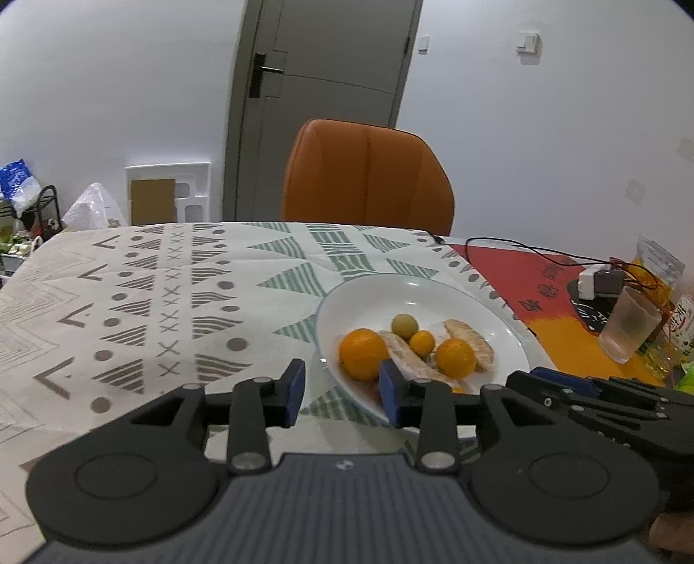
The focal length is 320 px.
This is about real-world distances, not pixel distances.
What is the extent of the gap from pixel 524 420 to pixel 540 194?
1.02 m

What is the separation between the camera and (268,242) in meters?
0.44

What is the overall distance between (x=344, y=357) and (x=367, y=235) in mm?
307

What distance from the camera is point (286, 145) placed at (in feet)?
5.00

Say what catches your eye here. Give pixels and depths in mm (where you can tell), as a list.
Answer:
- orange chair [369,178]: 795 mm
- white plate [434,295]: 350 mm
- green fruit [404,325]: 308 mm
- plastic cup [629,325]
- patterned cloth [151,303]: 294 mm
- white charger [597,282]: 489 mm

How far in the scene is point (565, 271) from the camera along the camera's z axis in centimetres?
61.4

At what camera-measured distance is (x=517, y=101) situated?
0.85m

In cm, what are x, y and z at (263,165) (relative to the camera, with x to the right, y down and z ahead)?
(-41.8, -64.2, 154.5)

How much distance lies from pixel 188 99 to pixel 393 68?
42.12 inches

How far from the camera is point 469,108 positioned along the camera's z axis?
1090 mm

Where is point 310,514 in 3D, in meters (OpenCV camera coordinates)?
(-0.006, 0.038, 0.045)

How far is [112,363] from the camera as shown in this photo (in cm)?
21.4

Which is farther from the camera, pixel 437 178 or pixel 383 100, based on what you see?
pixel 383 100

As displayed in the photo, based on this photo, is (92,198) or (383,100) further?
(383,100)

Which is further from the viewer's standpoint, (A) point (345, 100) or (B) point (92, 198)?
(A) point (345, 100)

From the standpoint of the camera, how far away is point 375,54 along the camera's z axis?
1.35m

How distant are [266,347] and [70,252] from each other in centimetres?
34.5

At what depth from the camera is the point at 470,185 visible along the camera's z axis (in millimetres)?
1166
